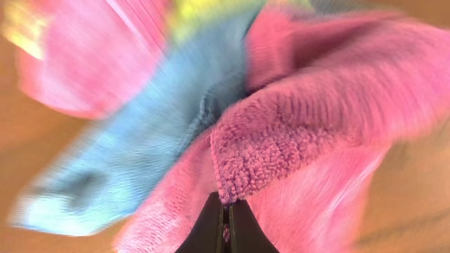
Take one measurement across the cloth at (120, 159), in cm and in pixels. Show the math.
Physical span ≈ 24.0 cm
Opposite edges: (48, 232), (244, 35)
Apparent span = √((244 - 48)² + (232 - 35)²) = 278 px
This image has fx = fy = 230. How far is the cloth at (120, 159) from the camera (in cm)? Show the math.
Distance from the camera = focal length × physical span / apparent span = 230 × 24.0 / 278 = 19.9 cm
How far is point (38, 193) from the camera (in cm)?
20.4
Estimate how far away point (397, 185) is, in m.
0.18
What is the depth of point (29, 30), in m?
0.20
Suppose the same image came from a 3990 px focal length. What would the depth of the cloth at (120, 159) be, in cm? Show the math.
Distance from the camera = focal length × physical span / apparent span = 3990 × 24.0 / 278 = 344.5 cm
